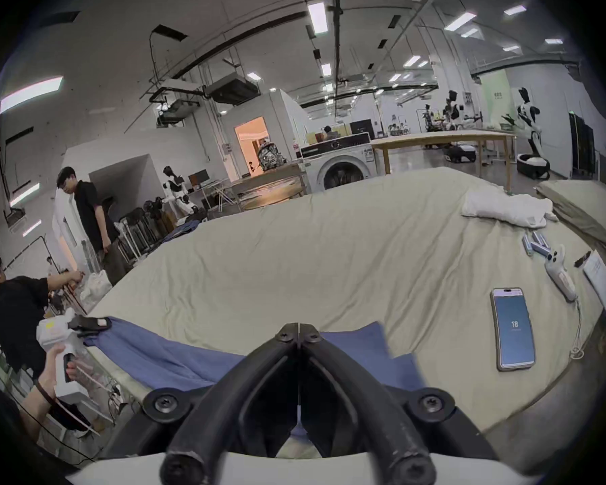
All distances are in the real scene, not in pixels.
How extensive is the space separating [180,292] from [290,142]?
6.359 m

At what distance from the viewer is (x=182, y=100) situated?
3772 mm

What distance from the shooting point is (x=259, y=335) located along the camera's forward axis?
0.334 metres

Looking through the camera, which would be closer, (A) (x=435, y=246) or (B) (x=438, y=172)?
(A) (x=435, y=246)

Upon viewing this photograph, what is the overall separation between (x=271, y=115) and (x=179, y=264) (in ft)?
21.045

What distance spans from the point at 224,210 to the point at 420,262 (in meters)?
5.005

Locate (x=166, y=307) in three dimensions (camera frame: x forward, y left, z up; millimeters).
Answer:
(484, 431, -206)

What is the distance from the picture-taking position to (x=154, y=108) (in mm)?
3749

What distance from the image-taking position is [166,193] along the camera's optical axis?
10.890 ft

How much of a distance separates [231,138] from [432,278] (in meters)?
7.307

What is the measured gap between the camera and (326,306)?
1.163 feet

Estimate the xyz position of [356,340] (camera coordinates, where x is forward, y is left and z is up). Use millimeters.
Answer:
(268, -84, -153)

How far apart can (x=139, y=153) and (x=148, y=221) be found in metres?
1.851

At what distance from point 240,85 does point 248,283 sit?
6006 mm

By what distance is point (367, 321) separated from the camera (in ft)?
0.975

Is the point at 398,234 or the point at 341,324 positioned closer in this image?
the point at 341,324

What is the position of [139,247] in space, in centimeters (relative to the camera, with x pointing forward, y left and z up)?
(373.5, 417.3, -13.8)

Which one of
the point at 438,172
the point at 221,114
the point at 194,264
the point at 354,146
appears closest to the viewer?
the point at 194,264

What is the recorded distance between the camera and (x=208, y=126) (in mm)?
5105

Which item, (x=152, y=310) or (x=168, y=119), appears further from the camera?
(x=168, y=119)

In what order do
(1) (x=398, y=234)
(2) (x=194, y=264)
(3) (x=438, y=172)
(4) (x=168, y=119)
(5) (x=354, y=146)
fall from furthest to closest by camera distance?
(4) (x=168, y=119) > (5) (x=354, y=146) > (3) (x=438, y=172) > (2) (x=194, y=264) > (1) (x=398, y=234)

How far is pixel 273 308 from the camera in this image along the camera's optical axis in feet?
1.288

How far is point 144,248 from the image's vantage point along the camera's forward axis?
387.8cm
